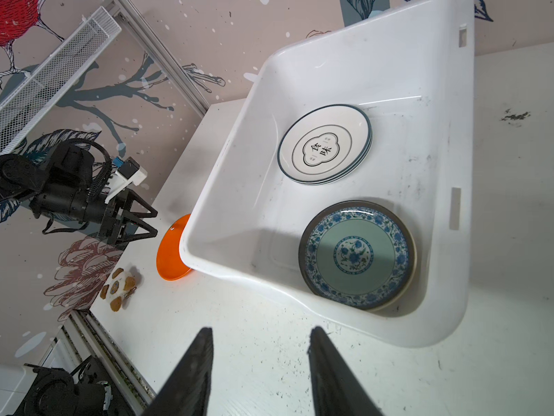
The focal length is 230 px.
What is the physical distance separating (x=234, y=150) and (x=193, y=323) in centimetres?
30.7

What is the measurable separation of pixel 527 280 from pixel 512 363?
83 millimetres

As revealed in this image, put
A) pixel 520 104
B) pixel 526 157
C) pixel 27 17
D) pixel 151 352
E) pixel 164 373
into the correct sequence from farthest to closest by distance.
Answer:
pixel 27 17, pixel 151 352, pixel 164 373, pixel 520 104, pixel 526 157

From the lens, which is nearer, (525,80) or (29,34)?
(525,80)

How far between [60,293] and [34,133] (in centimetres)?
39.0

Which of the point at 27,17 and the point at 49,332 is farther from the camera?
the point at 49,332

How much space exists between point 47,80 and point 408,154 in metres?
0.764

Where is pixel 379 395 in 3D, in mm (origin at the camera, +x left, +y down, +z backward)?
(-116, 200, -278)

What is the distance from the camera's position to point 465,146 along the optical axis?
0.719 ft

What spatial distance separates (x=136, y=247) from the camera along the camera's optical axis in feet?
2.052

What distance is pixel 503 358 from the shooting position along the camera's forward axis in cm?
25.3

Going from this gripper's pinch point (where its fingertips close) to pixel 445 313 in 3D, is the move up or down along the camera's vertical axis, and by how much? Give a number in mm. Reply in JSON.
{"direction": "down", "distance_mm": 19}

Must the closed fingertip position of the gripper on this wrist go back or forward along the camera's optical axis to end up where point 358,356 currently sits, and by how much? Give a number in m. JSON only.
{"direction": "forward", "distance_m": 0.209}

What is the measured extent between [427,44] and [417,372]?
42.0 cm

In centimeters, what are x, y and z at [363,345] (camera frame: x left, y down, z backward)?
(-10.8, 16.3, -30.7)

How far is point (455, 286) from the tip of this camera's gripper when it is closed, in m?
0.157

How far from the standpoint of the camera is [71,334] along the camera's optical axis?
22.45 inches

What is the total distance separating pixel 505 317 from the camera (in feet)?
0.874

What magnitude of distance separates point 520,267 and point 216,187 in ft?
1.275

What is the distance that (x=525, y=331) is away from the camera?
10.07 inches

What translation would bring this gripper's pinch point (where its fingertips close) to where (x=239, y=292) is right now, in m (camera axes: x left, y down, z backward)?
(0.061, 0.093, -0.324)

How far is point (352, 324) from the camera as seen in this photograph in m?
0.192

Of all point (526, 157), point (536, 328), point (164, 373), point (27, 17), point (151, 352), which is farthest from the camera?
point (27, 17)

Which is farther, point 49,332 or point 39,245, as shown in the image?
point 49,332

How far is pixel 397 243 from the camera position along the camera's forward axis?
1.067 feet

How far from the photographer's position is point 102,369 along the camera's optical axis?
46.5 cm

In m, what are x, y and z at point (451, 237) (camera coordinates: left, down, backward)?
(-0.134, 0.021, -0.191)
